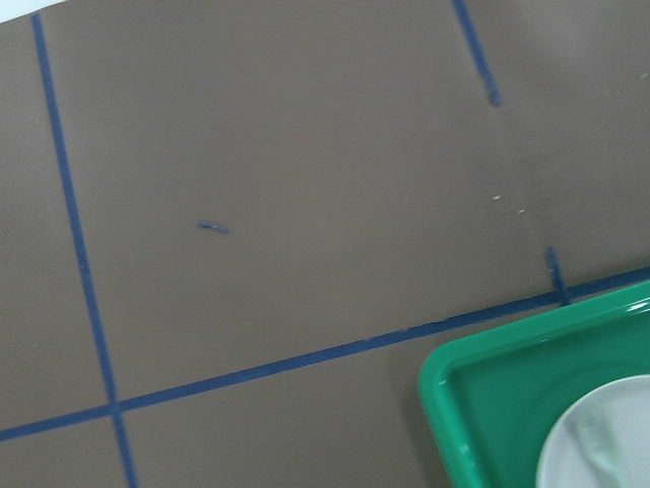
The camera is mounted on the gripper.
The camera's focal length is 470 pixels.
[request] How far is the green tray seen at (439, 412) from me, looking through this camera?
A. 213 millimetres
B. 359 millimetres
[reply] B.
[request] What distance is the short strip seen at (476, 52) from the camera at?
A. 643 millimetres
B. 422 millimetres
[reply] B.
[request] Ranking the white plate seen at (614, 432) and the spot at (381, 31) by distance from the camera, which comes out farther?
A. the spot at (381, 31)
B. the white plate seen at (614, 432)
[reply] A.
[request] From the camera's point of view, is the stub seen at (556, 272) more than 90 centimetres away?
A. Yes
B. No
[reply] B.
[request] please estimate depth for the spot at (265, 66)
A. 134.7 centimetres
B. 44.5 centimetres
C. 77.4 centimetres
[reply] B.
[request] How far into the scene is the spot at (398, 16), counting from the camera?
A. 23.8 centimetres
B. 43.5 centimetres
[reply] B.
